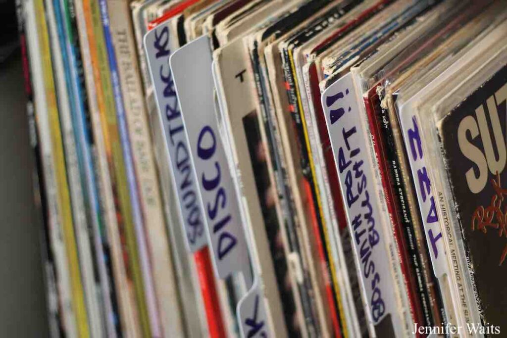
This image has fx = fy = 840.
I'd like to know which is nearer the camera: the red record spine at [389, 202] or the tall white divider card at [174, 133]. red record spine
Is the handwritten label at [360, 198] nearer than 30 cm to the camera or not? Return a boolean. False
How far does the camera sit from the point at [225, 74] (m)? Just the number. 0.513
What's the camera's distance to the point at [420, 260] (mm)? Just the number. 496
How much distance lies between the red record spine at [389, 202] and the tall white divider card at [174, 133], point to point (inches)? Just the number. 6.2
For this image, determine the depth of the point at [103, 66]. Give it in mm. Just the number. 624
